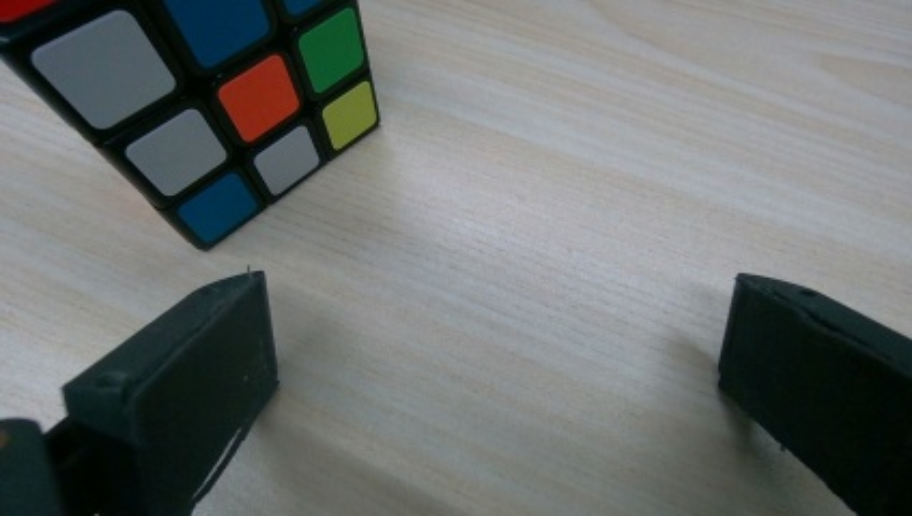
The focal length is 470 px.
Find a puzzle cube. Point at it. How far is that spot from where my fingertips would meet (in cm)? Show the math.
Where the fingertips would meet: at (492, 284), depth ≈ 11.2 cm
Puzzle cube: at (214, 91), depth ≈ 8.4 cm
Forward = object depth - fingertip depth = 8.4 - 11.2 = -2.8 cm
Right of the fingertips ≈ -5.3 cm
Down from the fingertips ≈ -3.7 cm
Distance = √(forward² + right² + down²) = √((-2.8)² + (-5.3)² + (-3.7)²) = 7.0 cm
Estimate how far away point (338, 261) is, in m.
0.11
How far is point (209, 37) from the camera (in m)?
0.08
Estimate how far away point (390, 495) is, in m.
0.09
